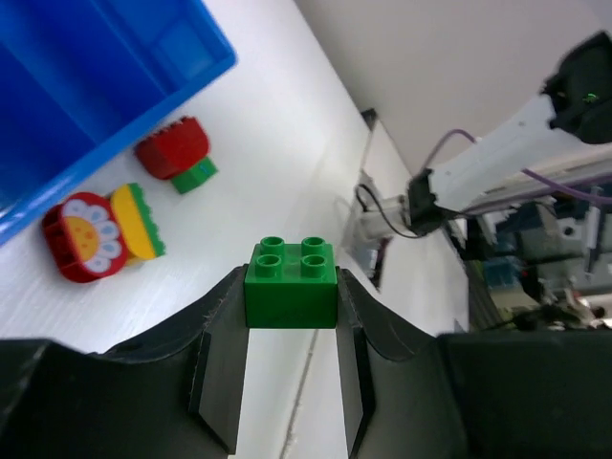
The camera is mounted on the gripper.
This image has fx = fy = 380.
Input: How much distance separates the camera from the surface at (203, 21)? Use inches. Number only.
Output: 13.4
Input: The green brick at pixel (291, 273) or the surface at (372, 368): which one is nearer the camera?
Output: surface at (372, 368)
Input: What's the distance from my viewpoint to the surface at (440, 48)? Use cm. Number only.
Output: 70.8
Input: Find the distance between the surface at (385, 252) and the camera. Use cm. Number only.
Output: 72.9
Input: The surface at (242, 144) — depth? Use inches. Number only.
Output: 18.4
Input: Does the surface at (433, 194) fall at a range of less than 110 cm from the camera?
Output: Yes
